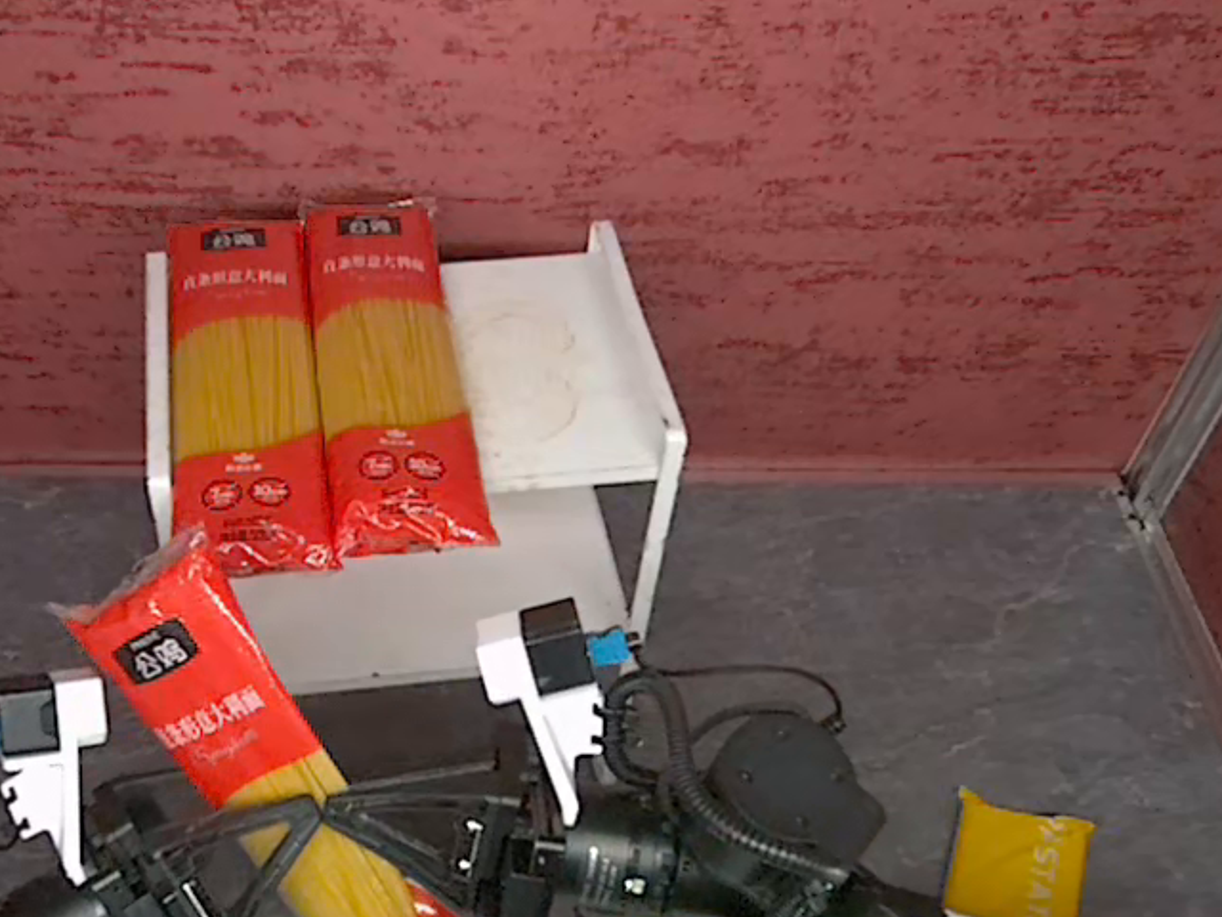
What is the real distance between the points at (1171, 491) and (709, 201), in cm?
54.5
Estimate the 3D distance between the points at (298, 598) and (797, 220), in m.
0.487
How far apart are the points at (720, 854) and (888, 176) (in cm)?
66.7
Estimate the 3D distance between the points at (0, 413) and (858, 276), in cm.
73.5
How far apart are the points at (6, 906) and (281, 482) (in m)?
0.254
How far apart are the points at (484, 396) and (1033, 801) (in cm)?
54.3
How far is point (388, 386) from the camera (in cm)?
77.6
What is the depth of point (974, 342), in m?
1.157
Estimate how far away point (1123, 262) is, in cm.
109.7
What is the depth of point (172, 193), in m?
1.042
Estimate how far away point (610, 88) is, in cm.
96.6
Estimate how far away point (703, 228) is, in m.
1.060
